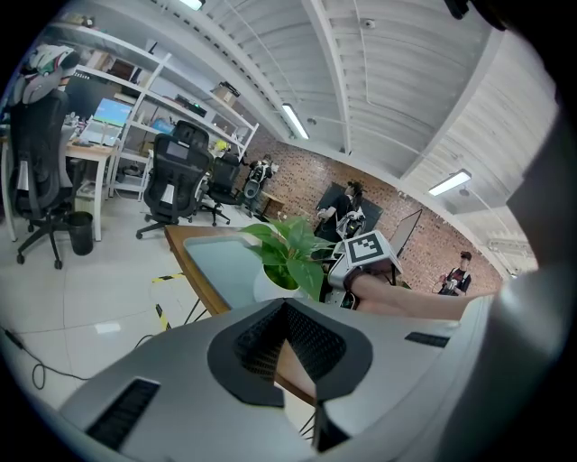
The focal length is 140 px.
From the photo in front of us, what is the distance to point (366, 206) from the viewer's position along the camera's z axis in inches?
96.14

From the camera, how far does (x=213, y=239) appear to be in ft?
1.320

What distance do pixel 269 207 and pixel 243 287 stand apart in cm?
395.7

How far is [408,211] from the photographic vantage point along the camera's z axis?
259.9cm

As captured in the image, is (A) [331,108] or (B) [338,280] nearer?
(B) [338,280]

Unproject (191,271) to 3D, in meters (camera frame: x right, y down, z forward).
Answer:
(-0.213, 0.101, 0.263)

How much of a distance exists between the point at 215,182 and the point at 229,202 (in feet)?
1.641

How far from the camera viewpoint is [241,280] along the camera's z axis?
33.2 centimetres

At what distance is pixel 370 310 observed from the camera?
0.538 feet

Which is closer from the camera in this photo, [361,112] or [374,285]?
[374,285]

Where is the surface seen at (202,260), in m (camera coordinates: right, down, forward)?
(-0.211, 0.085, 0.308)

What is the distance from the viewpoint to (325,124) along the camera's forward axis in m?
2.782

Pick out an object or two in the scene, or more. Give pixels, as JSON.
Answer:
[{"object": "plant", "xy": [289, 248]}]

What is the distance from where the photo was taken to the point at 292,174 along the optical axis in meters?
3.925

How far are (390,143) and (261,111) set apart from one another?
3.036 meters

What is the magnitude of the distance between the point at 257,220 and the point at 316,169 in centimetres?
219.5

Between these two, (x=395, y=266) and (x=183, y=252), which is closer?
(x=395, y=266)

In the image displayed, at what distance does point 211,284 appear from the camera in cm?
25.4
